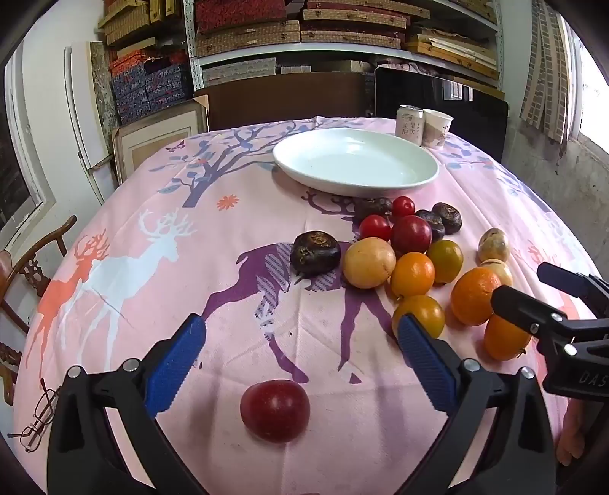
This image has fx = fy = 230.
Looking at this photo, what's the depth of pixel x=336, y=372 (inches)? Digits only. -> 5.5
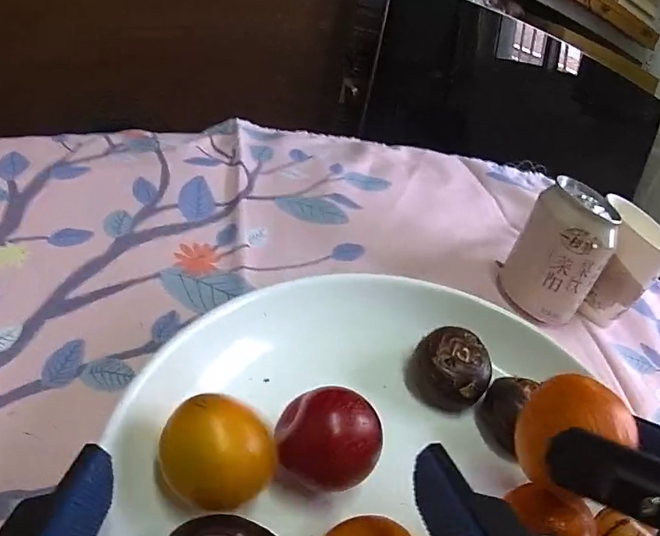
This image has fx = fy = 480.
Looking at this photo, what's the depth of pixel x=574, y=155 (inches)? Digits only. -> 46.3
